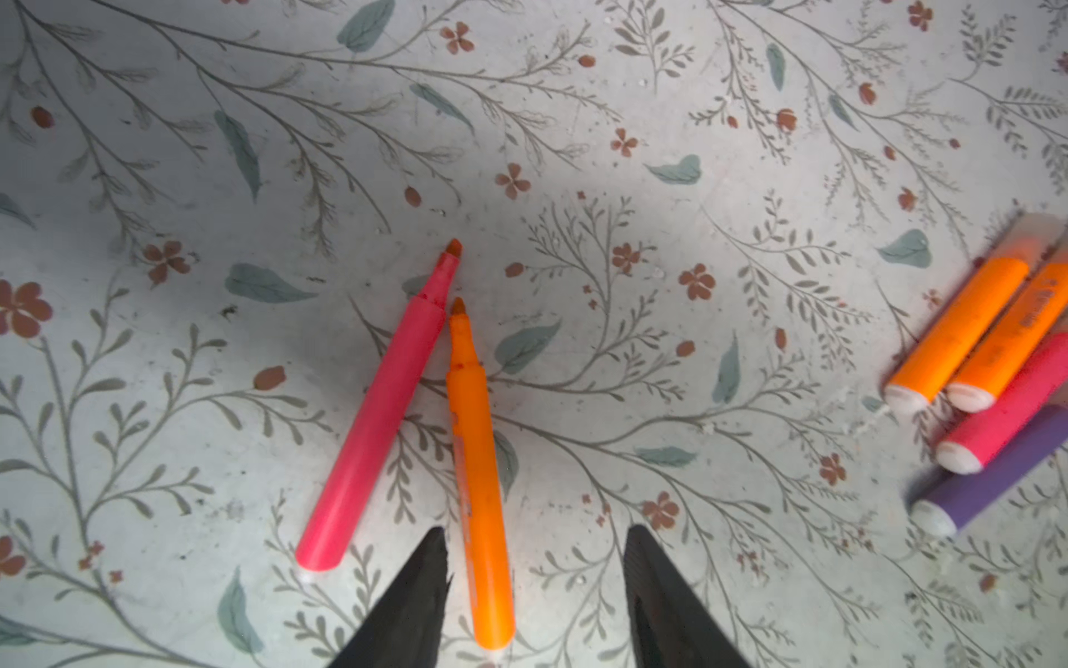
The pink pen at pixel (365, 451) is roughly 1.5 centimeters across.
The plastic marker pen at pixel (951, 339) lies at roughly 17.9 centimeters from the camera.
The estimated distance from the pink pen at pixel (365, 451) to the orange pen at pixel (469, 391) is 4.1 centimeters.
